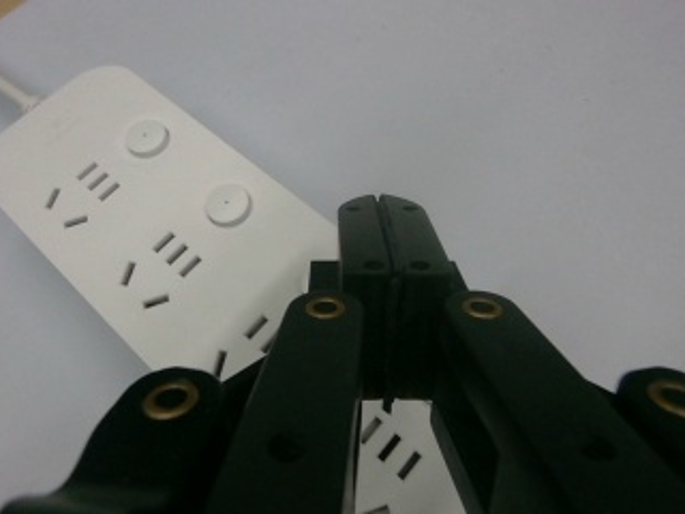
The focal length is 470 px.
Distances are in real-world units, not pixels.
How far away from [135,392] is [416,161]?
0.15 meters

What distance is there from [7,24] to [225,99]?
134 mm

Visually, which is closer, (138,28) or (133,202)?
(133,202)

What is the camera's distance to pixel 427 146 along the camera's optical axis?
0.19m

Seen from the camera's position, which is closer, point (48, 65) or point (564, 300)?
point (564, 300)

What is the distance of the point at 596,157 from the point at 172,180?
0.16 m

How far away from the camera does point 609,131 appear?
191 millimetres

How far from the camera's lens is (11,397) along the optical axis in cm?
16.1

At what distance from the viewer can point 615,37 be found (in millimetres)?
211

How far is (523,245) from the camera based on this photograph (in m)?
0.17

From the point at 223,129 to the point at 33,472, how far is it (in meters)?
0.14

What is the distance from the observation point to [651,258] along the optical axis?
0.549ft

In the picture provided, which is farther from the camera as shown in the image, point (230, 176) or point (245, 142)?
point (245, 142)

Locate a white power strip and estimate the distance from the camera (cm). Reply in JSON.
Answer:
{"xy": [123, 230], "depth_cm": 15.0}

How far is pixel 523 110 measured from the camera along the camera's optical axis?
0.20m

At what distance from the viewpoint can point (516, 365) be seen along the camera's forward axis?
0.06m

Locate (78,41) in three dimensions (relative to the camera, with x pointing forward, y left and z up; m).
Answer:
(0.231, 0.132, 0.107)

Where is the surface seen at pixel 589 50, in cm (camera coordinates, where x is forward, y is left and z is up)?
(20.9, -11.2, 9.4)
